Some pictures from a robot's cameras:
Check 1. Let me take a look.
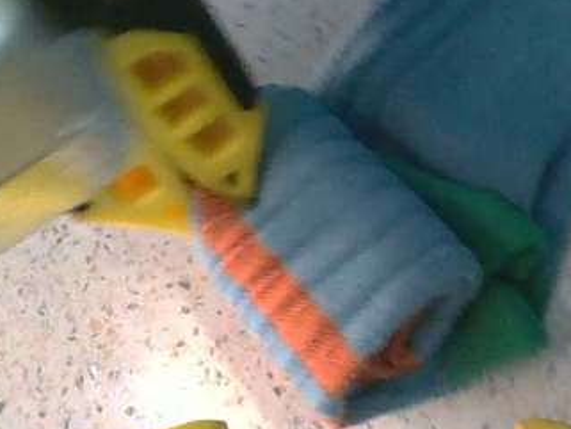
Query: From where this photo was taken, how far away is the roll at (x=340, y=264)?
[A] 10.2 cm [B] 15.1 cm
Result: B
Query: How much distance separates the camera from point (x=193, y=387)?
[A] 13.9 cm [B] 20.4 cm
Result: B
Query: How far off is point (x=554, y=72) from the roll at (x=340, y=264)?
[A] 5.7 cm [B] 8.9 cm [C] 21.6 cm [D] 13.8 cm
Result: B
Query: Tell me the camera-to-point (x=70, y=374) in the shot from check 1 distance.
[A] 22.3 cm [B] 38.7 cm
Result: A
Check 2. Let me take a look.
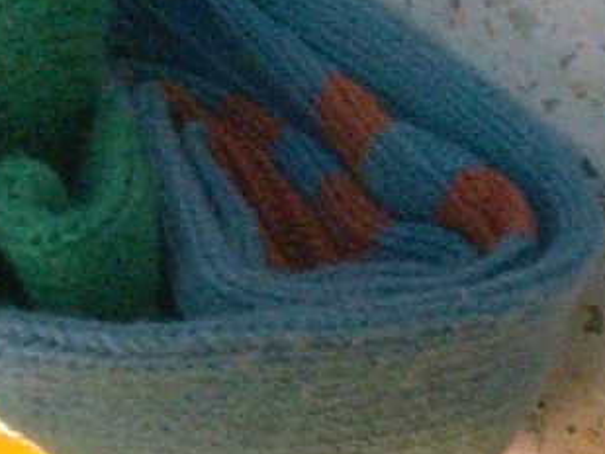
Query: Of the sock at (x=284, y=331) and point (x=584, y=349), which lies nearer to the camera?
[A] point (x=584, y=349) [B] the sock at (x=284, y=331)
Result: B
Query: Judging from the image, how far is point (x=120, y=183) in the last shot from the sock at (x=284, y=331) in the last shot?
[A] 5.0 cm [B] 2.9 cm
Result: B
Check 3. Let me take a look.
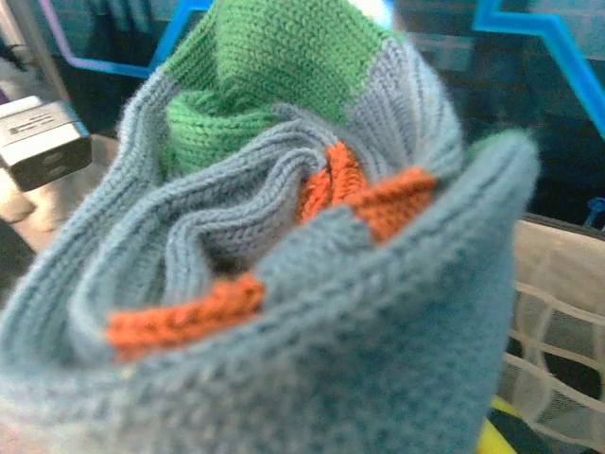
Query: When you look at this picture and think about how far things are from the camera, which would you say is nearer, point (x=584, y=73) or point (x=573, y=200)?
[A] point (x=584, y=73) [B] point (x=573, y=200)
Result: A
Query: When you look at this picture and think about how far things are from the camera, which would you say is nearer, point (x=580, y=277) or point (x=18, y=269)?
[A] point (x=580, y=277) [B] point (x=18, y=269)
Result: B
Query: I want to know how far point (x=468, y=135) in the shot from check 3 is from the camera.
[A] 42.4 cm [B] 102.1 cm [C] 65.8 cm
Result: A
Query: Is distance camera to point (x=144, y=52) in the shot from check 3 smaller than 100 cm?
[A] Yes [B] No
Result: A
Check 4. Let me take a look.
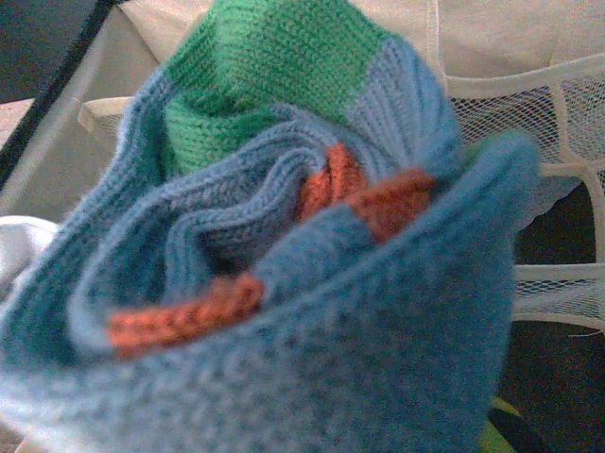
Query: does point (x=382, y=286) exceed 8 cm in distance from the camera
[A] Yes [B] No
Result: B
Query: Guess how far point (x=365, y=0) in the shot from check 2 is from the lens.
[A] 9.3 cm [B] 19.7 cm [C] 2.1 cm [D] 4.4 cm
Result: A
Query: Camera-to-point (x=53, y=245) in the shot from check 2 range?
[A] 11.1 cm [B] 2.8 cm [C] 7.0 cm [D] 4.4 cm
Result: C
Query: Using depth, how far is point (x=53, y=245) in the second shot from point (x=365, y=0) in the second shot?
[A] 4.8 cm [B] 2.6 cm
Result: A
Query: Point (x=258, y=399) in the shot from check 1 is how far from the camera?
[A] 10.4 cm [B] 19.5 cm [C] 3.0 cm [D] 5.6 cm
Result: B
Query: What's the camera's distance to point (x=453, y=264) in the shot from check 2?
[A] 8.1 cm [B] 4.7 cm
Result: A
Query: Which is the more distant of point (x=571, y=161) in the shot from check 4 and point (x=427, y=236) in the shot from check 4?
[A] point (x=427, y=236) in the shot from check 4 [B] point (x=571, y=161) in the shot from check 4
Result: B
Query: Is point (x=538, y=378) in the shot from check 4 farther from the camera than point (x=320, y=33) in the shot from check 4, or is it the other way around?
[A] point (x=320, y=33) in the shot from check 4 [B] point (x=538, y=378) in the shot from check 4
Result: B
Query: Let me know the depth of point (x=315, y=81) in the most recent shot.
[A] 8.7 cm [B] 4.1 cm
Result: A
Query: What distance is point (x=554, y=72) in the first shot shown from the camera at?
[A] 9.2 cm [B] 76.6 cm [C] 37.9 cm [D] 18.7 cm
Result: D
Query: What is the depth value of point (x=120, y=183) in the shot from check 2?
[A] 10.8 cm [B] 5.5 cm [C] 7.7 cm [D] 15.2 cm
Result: C
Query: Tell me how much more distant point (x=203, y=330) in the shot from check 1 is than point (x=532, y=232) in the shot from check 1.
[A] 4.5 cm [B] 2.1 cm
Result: A
